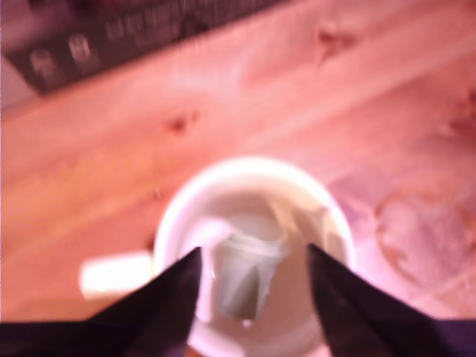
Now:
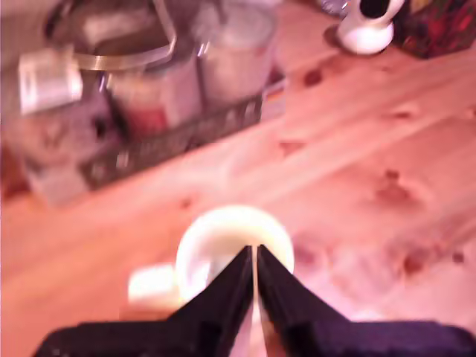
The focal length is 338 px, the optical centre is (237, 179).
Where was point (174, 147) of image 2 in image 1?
[161, 31]
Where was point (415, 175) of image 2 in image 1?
out of view
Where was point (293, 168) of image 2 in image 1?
[337, 78]
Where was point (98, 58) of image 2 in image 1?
out of view
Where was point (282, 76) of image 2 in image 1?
out of view
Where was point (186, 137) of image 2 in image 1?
[179, 15]
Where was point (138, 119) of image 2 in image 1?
out of view
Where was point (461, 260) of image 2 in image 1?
out of view
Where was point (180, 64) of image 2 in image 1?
out of view
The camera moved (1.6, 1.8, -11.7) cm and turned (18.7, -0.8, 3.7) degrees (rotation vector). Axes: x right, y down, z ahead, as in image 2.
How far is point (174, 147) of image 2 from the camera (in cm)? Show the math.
Match in image 1: (161, 31)
Lens distortion: small
Without the rotation = (161, 31) rotated by (-18.7, 0.8, -3.7) degrees = (167, 154)
Shift in x = 167 − 174 = -7 px, too small to triangulate
Depth ≈ 39.7 cm
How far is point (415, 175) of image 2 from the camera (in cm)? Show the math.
Match in image 1: out of view, so can't triangulate
Depth ≈ 39.2 cm
